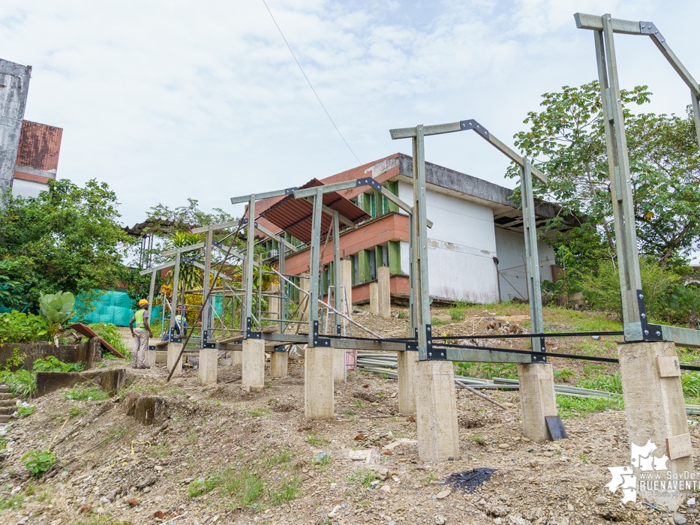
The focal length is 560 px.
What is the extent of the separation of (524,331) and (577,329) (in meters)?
1.50

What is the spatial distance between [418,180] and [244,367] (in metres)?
4.43

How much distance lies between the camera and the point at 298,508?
4835mm

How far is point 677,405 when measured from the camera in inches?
146

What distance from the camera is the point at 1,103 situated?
1904 centimetres

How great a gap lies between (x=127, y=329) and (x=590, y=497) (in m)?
19.5

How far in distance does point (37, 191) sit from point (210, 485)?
67.2 ft

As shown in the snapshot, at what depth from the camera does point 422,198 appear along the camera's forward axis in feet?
18.2

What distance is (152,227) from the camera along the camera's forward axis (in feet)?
89.2

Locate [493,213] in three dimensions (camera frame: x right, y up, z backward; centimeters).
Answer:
(545, 187, -2134)

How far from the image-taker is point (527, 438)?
228 inches

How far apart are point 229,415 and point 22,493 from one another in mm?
3164

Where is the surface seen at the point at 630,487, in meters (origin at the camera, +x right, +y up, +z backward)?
(1.92, -1.54, -3.85)

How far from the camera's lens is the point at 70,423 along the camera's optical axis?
975 cm

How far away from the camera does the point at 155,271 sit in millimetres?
14865

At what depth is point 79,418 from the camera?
9807 mm

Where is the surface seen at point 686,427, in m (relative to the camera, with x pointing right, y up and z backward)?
(2.23, -1.10, -3.74)

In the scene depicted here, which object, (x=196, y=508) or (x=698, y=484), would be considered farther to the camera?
(x=196, y=508)

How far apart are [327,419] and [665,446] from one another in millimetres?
4318

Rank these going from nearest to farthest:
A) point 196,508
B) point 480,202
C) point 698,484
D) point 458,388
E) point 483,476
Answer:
point 698,484, point 483,476, point 196,508, point 458,388, point 480,202

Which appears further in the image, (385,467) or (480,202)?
(480,202)

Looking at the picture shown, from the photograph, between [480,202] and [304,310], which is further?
[480,202]

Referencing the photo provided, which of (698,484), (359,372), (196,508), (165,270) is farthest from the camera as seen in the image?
(165,270)
